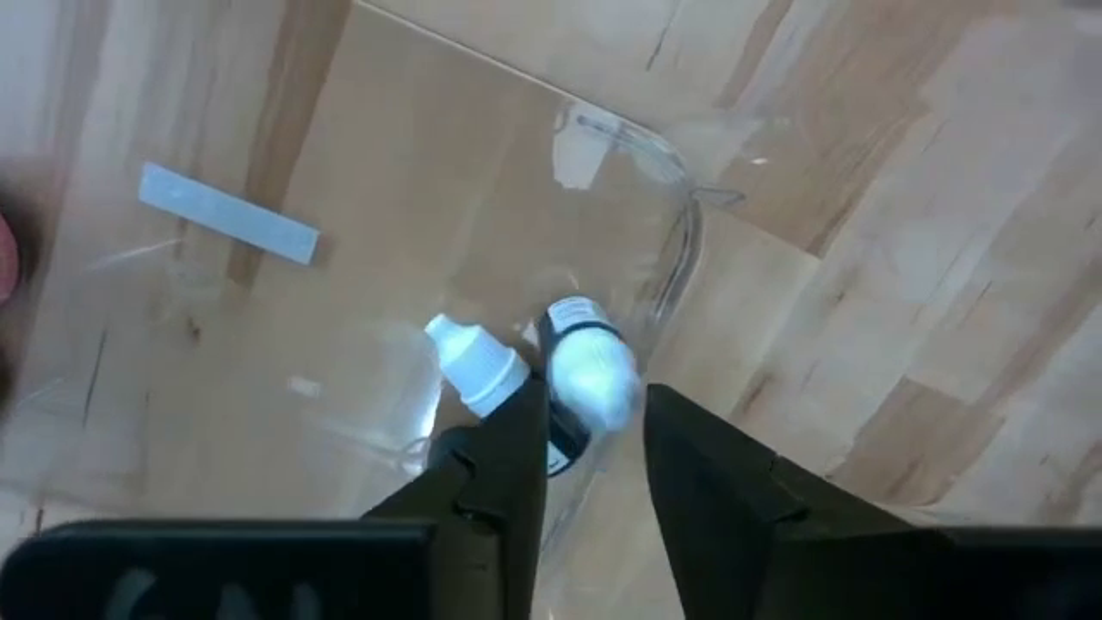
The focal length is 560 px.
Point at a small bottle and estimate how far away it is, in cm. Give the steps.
Position in the image: (594, 381)
Opposite edges: (546, 376), (632, 353)
Apparent size = sqrt((632 - 546)^2 + (376 - 353)^2) = 89 px
True size: about 2.0 cm
Distance = focal length * true size / apparent size = 560 * 2.0 / 89 = 12.6 cm
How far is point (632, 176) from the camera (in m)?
0.14
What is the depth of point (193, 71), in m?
0.13
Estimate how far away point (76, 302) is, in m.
0.14
